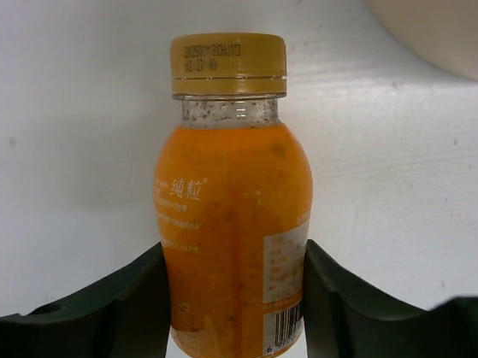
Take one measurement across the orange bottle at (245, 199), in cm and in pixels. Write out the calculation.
True size ≈ 5.4 cm
Opposite edges: (154, 199), (310, 199)
Size in pixels = 310 - 154 = 156 px
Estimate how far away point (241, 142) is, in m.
0.101
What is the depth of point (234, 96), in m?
0.100
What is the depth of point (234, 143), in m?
0.101
